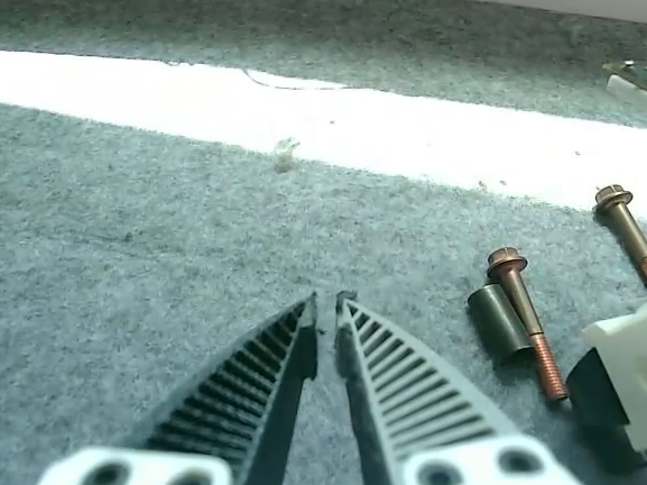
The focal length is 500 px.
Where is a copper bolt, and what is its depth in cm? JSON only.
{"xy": [611, 199], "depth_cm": 28.0}
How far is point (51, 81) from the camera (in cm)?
33.2
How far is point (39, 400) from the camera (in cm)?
21.1
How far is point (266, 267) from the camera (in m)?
0.26
